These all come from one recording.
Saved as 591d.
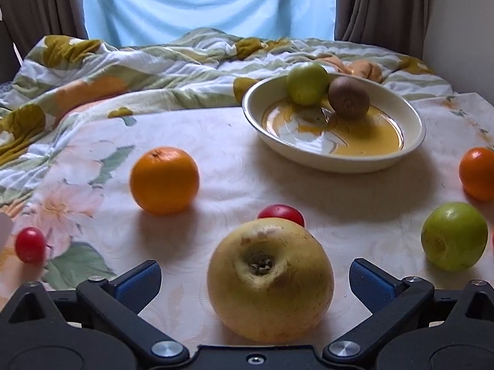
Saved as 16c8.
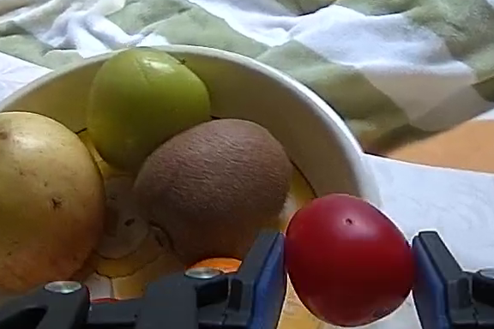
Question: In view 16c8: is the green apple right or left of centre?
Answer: left

